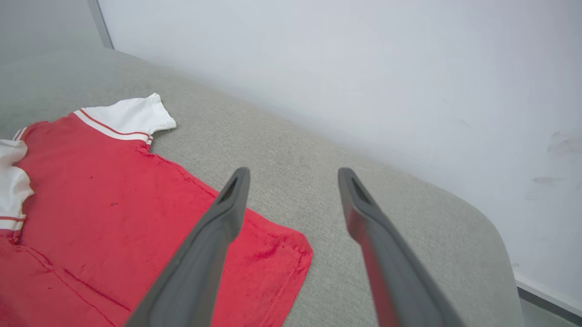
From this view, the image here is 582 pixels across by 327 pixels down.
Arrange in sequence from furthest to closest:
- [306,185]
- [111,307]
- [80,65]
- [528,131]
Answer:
[80,65], [528,131], [306,185], [111,307]

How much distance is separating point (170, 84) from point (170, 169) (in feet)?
0.97

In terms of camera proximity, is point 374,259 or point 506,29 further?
point 506,29

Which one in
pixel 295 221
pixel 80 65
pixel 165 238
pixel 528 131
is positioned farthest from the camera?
pixel 80 65

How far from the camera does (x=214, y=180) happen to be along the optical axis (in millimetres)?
309

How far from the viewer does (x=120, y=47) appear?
86.6cm

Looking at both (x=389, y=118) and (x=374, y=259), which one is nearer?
(x=374, y=259)

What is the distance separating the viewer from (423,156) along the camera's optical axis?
530 mm

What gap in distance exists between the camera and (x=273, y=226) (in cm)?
26.6

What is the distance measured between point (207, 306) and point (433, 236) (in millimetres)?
341

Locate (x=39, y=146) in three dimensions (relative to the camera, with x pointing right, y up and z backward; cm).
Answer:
(-36.6, 2.1, -30.7)

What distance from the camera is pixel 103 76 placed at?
482mm

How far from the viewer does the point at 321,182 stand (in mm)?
343

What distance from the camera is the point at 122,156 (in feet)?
1.02

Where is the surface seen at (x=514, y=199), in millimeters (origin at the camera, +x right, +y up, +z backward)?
(516, -88, -482)

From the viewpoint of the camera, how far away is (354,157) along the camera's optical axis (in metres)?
0.42

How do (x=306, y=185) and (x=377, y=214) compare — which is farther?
(x=306, y=185)

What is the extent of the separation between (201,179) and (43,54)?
2.143 feet

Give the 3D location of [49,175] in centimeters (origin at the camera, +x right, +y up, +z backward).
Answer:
(-31.4, -1.8, -27.6)

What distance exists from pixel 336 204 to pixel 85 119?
43.2 centimetres

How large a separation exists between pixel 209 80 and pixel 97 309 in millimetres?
674

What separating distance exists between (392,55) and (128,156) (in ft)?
1.67

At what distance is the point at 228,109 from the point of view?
1.525 feet
